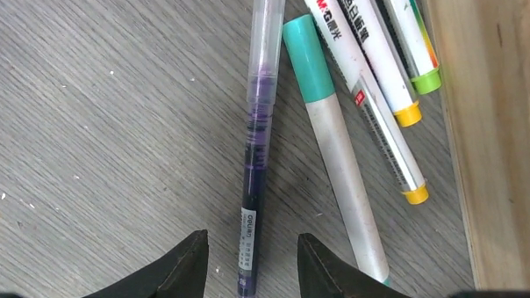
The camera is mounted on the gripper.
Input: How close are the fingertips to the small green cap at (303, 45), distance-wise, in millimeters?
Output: 80 mm
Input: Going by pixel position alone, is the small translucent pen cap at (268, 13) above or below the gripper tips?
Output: above
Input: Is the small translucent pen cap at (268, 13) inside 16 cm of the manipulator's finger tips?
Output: yes
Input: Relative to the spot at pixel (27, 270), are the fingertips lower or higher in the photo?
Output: higher
